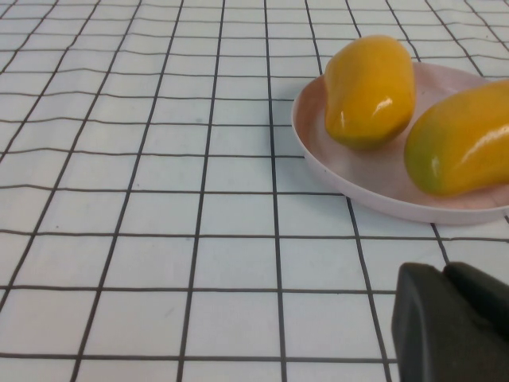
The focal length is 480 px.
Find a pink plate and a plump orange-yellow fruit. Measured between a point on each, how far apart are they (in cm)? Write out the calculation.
Pink plate: at (374, 178), depth ≈ 31.7 cm
Plump orange-yellow fruit: at (370, 83), depth ≈ 30.6 cm
Gap in the image plane ≈ 6.0 cm
Depth gap = 31.7 - 30.6 = 1.1 cm
Total distance = √(gap in the image plane² + depth gap²) = √(6.0² + 1.1²) = 6.1 cm
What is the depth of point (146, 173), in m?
0.33
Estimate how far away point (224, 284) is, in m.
0.26
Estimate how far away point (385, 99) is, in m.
0.30
